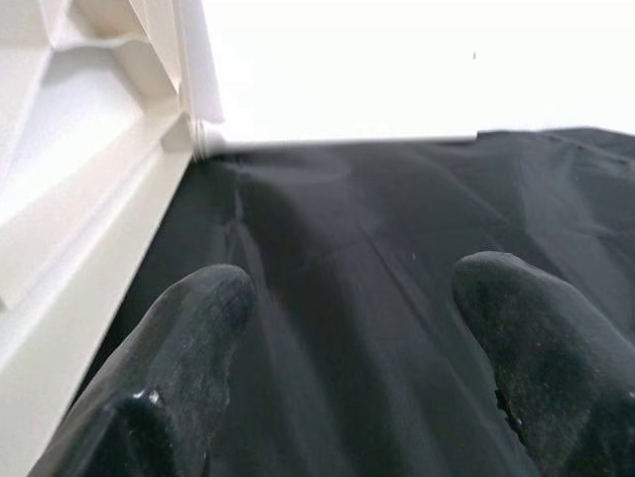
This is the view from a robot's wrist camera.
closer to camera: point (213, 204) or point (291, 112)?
Point (213, 204)

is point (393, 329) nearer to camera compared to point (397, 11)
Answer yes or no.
Yes

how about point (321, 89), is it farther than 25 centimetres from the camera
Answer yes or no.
Yes

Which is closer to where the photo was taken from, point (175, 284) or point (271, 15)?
Point (175, 284)

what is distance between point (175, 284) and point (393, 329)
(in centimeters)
Approx. 14.8 centimetres

